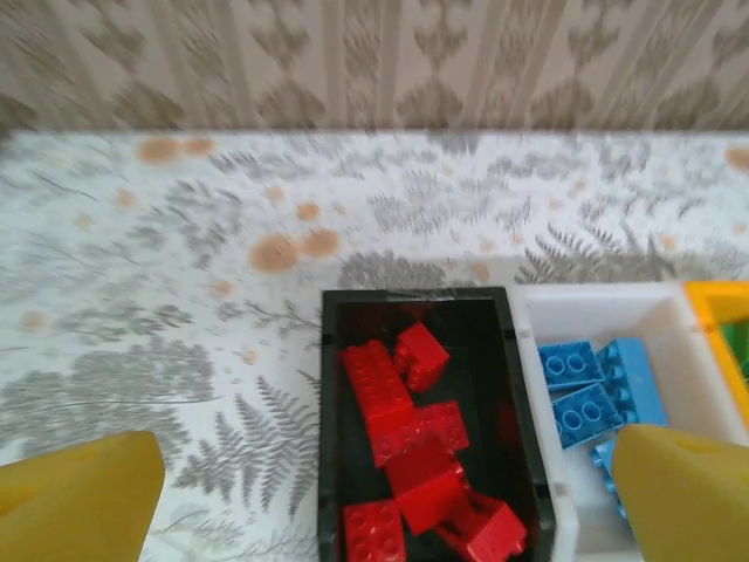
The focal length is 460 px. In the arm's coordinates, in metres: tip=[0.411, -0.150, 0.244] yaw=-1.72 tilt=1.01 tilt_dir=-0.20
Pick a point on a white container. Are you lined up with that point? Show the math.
White container: pixel (653, 313)
Spot straight below the gripper: (363, 519)
Error right in the image ≈ 0.196 m
Error up in the image ≈ 0.122 m
Image right, in the arm's axes = (cos(yaw), sin(yaw)) = (cos(-1.72), sin(-1.72)) = (-0.149, -0.989)
Image up, in the arm's axes = (-sin(yaw), cos(yaw)) = (0.989, -0.149)
Move = error right × image right + error up × image up = 0.196 × (-0.149, -0.989) + 0.122 × (0.989, -0.149) = (0.091, -0.212) m
New position = tip + move = (0.411, -0.150) + (0.091, -0.212) = (0.502, -0.362) m
Length of the move = √(0.091² + (-0.212)²) = 0.231 m
Lined up (within 0.02 m)? 0.231 ≥ 0.02, so no
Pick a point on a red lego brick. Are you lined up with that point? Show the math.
Red lego brick: pixel (383, 397)
Spot straight below the gripper: (363, 519)
Error right in the image ≈ 0.012 m
Error up in the image ≈ 0.072 m
Image right, in the arm's axes = (cos(yaw), sin(yaw)) = (cos(-1.72), sin(-1.72)) = (-0.149, -0.989)
Image up, in the arm's axes = (-sin(yaw), cos(yaw)) = (0.989, -0.149)
Move = error right × image right + error up × image up = 0.012 × (-0.149, -0.989) + 0.072 × (0.989, -0.149) = (0.069, -0.023) m
New position = tip + move = (0.411, -0.150) + (0.069, -0.023) = (0.480, -0.173) m
Length of the move = √(0.069² + (-0.023)²) = 0.073 m
Lined up (within 0.02 m)? 0.073 ≥ 0.02, so no
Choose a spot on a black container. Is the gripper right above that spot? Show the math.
Black container: pixel (469, 321)
Spot straight below the gripper: (363, 519)
Error right in the image ≈ 0.072 m
Error up in the image ≈ 0.123 m
Image right, in the arm's axes = (cos(yaw), sin(yaw)) = (cos(-1.72), sin(-1.72)) = (-0.149, -0.989)
Image up, in the arm's axes = (-sin(yaw), cos(yaw)) = (0.989, -0.149)
Move = error right × image right + error up × image up = 0.072 × (-0.149, -0.989) + 0.123 × (0.989, -0.149) = (0.111, -0.090) m
New position = tip + move = (0.411, -0.150) + (0.111, -0.090) = (0.522, -0.240) m
Length of the move = √(0.111² + (-0.090)²) = 0.143 m
Lined up (within 0.02 m)? 0.143 ≥ 0.02, so no
